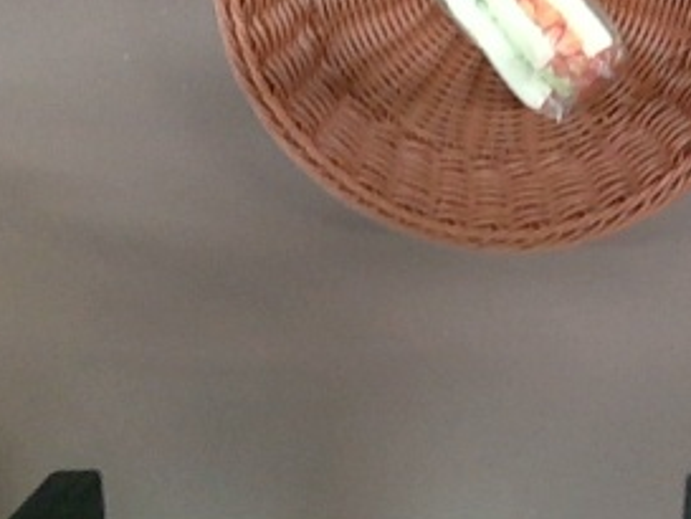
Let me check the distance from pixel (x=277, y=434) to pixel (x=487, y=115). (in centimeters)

About 25.6 cm

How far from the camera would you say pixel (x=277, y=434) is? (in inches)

About 25.9 in

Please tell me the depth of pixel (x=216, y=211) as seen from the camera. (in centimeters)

About 60.2 cm

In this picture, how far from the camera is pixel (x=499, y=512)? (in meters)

About 0.656 m

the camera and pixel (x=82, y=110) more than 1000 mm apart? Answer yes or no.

No

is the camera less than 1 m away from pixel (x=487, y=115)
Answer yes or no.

Yes

